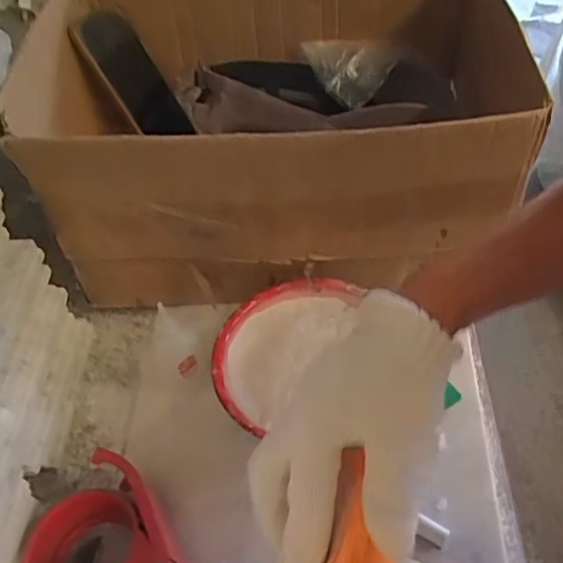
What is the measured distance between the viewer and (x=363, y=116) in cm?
59.7

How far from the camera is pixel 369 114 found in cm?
59.6

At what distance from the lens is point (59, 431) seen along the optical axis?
20.80 inches

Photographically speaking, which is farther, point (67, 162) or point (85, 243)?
point (85, 243)

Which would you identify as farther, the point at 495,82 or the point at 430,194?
the point at 495,82

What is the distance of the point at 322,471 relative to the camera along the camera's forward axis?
0.958 ft

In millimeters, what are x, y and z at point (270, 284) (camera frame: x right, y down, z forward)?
(-10, 3, 578)

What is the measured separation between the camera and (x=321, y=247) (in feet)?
1.783

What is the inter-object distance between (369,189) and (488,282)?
0.189m

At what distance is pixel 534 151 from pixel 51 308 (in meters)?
0.433

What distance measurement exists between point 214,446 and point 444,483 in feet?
0.645

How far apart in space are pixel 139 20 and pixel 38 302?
0.364 metres

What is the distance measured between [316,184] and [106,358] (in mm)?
272

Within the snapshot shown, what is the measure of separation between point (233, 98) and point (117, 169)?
8.15 inches

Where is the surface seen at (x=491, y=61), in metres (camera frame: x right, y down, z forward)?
(0.313, -0.327, 0.892)

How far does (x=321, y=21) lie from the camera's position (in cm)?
69.2

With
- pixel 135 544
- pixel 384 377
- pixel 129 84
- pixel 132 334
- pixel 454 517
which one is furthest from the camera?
pixel 129 84

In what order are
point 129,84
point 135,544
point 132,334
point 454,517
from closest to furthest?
point 135,544, point 454,517, point 132,334, point 129,84

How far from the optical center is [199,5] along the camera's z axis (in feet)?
2.222

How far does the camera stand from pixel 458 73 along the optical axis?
90.4 centimetres

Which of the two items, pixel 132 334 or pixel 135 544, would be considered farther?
pixel 132 334

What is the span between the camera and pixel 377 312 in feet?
1.051

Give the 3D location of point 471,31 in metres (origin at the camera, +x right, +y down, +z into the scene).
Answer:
(0.254, -0.332, 0.804)
